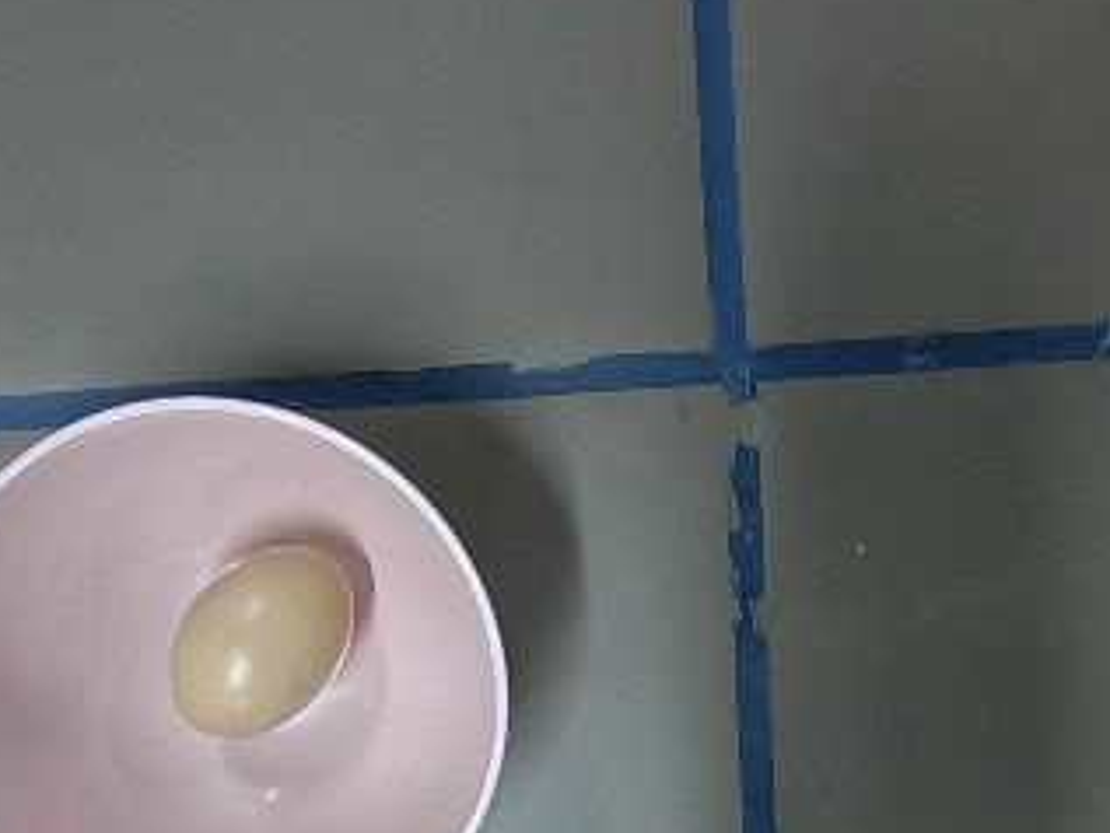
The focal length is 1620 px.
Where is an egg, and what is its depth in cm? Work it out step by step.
Pixel: (264, 631)
Edge pixels: (186, 718), (337, 567)
Size in pixels = sqrt((337 - 186)^2 + (718 - 567)^2) = 214 px
Physical size ≈ 5.7 cm
Distance = focal length * physical size / size in pixels = 1620 * 5.7 / 214 = 43.1 cm
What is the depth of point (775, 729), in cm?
47.2
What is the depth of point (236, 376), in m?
0.459
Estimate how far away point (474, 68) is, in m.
0.442
